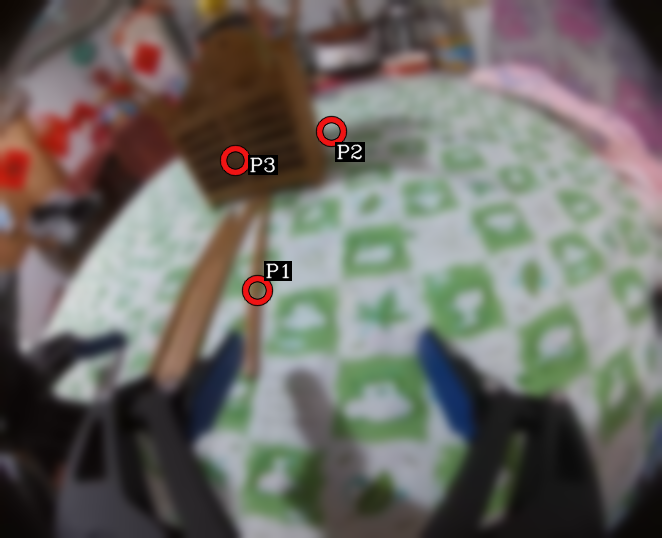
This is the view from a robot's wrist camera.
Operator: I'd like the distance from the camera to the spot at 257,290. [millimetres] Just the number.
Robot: 172
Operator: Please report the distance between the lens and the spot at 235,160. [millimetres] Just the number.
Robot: 232
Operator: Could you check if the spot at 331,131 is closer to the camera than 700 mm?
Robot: Yes.
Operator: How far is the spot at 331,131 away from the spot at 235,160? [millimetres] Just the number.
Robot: 165
